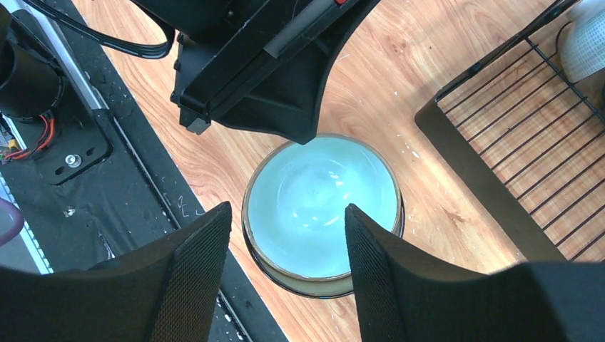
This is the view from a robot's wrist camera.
The actual distance between pixel (424, 19) and pixel (190, 154) is close to thirty centimetres.
The scene depth at pixel (453, 206) is thirty-one centimetres.
The camera is separated from pixel (190, 154) by thirty-two centimetres.
distance from pixel (130, 194) to pixel (292, 329) is roughly twenty-one centimetres
